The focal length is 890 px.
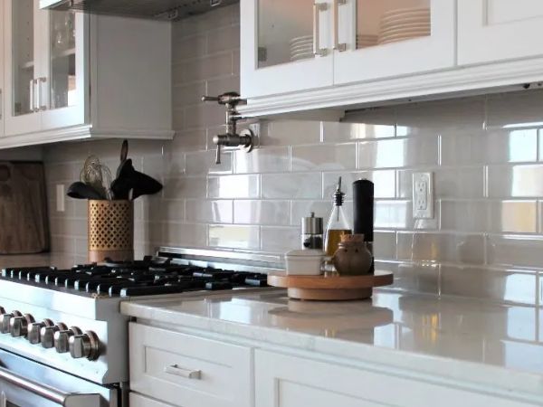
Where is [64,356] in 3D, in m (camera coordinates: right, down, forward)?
(-0.53, 0.39, 2.29)

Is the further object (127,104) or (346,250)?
(127,104)

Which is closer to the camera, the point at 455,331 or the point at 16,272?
the point at 455,331

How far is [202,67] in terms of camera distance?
10.1 ft

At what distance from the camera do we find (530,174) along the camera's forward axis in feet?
6.49

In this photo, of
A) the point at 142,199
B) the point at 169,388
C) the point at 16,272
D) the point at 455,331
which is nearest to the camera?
the point at 455,331

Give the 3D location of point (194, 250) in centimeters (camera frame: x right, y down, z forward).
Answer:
(-27, 16, 309)

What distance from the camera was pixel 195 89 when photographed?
310 cm

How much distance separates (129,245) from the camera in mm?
3267

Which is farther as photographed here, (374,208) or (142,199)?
(142,199)

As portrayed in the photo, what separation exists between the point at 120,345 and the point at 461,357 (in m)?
1.04

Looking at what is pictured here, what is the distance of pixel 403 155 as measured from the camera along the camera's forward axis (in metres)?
2.29

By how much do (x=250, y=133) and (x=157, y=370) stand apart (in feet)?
3.37

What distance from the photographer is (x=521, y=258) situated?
6.59 feet

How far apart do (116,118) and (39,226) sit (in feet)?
3.72

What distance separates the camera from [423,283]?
2.25 metres

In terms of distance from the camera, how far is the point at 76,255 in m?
3.84

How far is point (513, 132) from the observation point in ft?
6.61

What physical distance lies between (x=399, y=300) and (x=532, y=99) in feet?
1.82

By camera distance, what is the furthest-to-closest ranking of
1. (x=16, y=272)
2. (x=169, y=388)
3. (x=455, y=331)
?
(x=16, y=272), (x=169, y=388), (x=455, y=331)

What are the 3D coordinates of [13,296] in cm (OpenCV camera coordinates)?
(-76, 27, 264)

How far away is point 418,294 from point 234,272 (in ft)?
2.09

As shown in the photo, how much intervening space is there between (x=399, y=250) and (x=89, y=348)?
82cm
